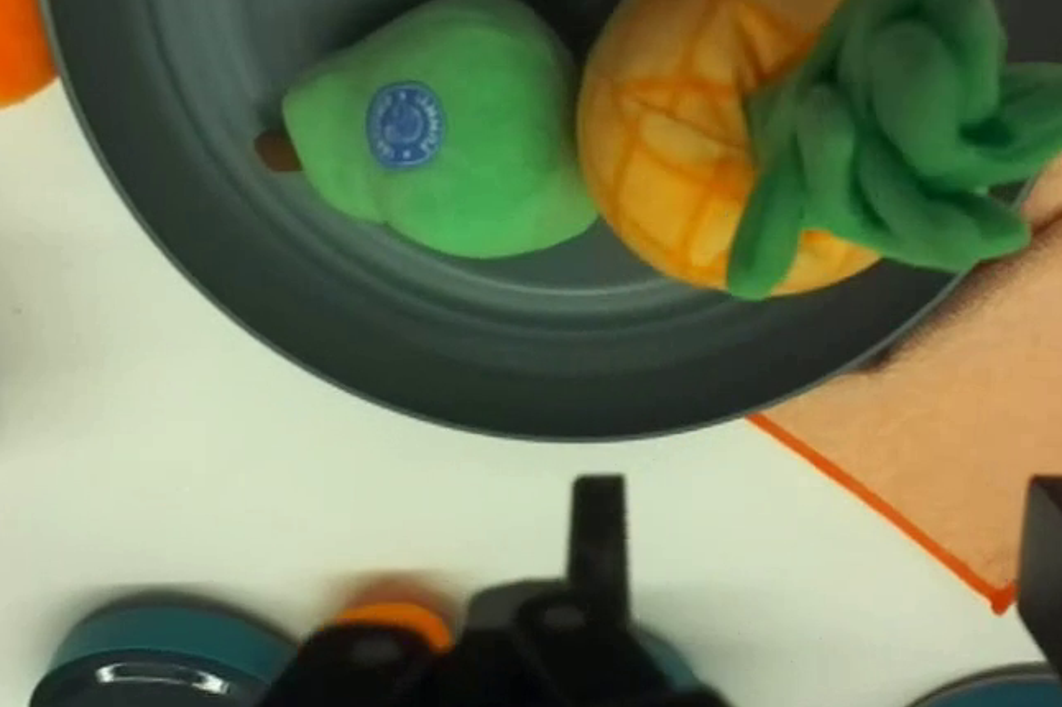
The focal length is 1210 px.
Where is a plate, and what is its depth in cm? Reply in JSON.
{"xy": [553, 380], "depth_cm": 37.3}
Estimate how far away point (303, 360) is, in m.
0.35
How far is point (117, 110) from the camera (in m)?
0.31
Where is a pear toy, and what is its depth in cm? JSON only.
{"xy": [454, 125], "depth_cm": 27.5}
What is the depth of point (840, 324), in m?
0.35
